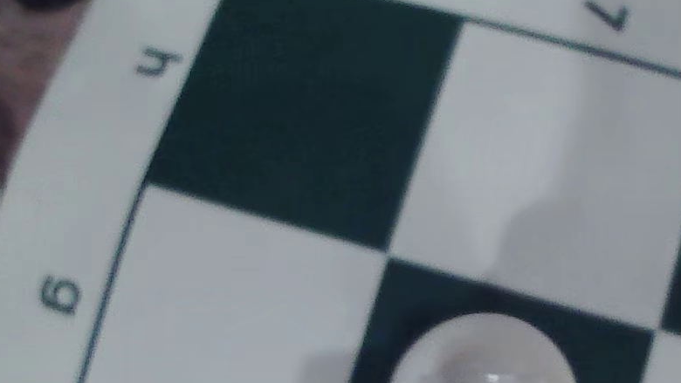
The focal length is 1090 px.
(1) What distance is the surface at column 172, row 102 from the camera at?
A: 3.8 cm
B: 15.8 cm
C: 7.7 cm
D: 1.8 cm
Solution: B: 15.8 cm
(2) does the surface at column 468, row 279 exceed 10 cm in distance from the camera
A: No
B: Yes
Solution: B: Yes
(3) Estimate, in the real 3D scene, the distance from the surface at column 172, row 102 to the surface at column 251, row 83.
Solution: 1.2 cm.
